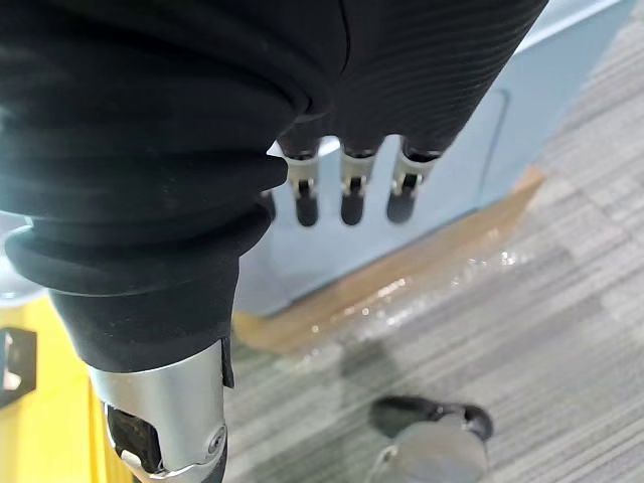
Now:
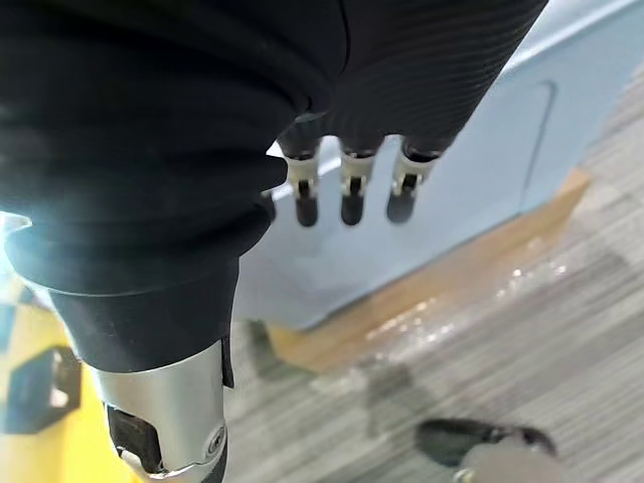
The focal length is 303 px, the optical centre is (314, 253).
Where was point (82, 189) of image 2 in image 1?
on the gripper
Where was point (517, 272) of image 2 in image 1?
[473, 261]
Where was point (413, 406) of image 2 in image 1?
[370, 384]
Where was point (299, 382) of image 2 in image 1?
[263, 363]
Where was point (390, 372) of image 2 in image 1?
[351, 353]
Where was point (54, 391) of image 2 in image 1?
[7, 374]
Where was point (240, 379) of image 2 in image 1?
hidden
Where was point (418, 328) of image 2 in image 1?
[379, 312]
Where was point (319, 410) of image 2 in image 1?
[282, 388]
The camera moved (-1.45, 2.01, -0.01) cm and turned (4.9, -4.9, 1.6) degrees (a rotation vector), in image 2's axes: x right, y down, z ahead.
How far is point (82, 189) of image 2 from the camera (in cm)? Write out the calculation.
Same point in image 1: it moves with the camera, so can't triangulate
Depth: about 4.7 cm
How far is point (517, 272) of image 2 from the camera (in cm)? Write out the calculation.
Same point in image 1: (473, 261)
Lens distortion: small
Corrected for the turn = (473, 261) rotated by (-4.9, 4.9, -1.6) degrees = (509, 283)
Shift in y = 283 - 272 = 11 px
Pixels from centre = 283 - 253 = 30 px
Depth = (focal length * move down - pixels from centre * move ahead) / shift = (303 * 2.01 - 30 * (-0.01)) / 11 = (609.03 - (-0.3)) / 11 = 609.33 / 11 = 55.4 cm
